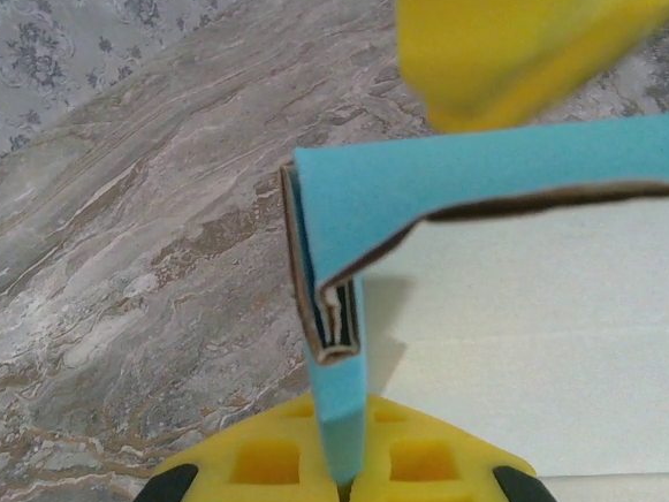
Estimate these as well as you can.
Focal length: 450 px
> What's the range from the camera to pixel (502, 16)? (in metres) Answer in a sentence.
From the lens, pixel (502, 16) is about 0.062 m away.
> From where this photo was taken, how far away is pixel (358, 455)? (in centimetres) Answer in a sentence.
In this image, the depth of pixel (358, 455) is roughly 6.1 cm.
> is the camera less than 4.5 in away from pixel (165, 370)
no
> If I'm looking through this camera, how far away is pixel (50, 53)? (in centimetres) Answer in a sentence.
The distance between the lens and pixel (50, 53) is 37.1 cm.
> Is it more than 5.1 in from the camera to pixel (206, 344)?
yes
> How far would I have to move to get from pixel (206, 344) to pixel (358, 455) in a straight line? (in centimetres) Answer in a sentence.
Pixel (358, 455) lies at a distance from pixel (206, 344) of about 15.1 cm.
